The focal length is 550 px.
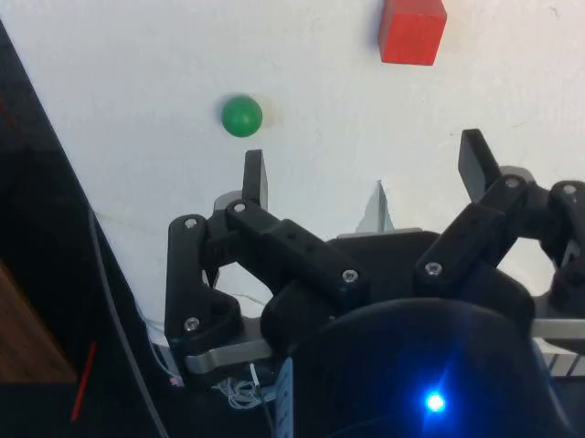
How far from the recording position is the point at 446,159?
2.187ft

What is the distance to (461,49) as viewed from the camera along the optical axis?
56.5 centimetres

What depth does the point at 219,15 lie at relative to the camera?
541 millimetres

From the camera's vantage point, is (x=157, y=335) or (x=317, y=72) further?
(x=157, y=335)

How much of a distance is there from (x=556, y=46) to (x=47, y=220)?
4.320 feet

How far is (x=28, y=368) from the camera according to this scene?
110.0cm

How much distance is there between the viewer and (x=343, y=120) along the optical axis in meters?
0.628

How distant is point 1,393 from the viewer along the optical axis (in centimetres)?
113.4

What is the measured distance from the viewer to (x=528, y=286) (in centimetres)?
84.7

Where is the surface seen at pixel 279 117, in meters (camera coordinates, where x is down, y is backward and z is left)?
(-0.126, -0.625, 0.017)

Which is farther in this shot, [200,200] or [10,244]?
[10,244]

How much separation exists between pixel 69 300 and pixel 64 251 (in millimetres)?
172

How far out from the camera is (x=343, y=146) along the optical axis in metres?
0.654

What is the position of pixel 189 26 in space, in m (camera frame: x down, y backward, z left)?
(-0.199, -0.550, 0.103)

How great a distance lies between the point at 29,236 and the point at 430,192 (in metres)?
1.144

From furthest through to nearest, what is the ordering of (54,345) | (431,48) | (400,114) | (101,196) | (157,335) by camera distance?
(54,345)
(157,335)
(101,196)
(400,114)
(431,48)

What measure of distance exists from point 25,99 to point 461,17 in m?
1.331

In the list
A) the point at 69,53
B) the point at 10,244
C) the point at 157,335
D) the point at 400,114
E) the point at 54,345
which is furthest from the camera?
the point at 10,244

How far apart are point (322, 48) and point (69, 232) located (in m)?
1.086

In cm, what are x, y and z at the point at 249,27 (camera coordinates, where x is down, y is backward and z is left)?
(-19.8, -55.0, 4.4)

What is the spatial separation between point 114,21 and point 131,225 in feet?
0.964

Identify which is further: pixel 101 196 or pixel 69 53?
pixel 101 196

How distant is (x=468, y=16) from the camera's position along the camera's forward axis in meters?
0.540
